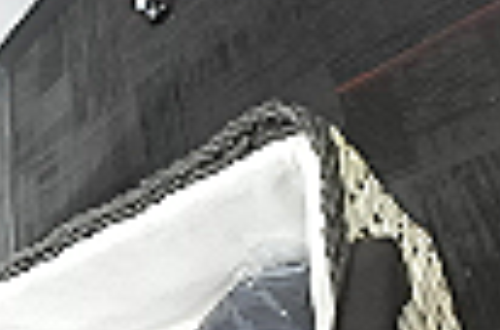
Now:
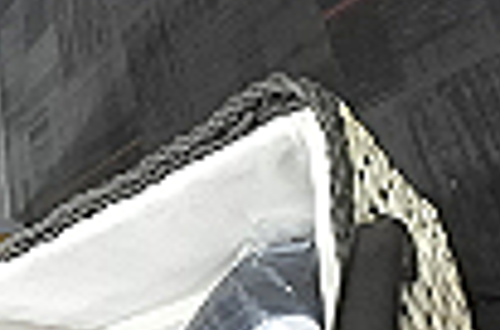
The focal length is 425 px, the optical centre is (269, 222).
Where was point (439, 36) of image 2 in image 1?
[454, 120]
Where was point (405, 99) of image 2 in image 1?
[419, 180]
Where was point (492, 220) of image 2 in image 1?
out of view
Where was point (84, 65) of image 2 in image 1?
[96, 115]
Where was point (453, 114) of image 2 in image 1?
[469, 200]
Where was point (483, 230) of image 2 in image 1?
[499, 324]
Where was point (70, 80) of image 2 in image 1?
[80, 127]
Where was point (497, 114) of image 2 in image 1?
out of view
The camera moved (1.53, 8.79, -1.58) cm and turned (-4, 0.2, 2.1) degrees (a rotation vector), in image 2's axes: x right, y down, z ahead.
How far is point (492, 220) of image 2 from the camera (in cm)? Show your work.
In image 1: out of view, so can't triangulate
Estimated depth ~ 69.0 cm
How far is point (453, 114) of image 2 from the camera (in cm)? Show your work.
In image 1: (469, 200)
Lens distortion: small
Corrected for the turn = (469, 200) rotated by (4, -0.2, -2.1) degrees = (467, 163)
Disparity in y = 163 - 114 = 49 px
Pixels from centre = 163 - 222 = -59 px
Depth = (focal length * move down - pixels from centre * move ahead) / disparity = (425 * 8.79 - (-59) * (-1.58)) / 49 = (3735.75 - 93.22) / 49 = 3642.53 / 49 = 74.3 cm
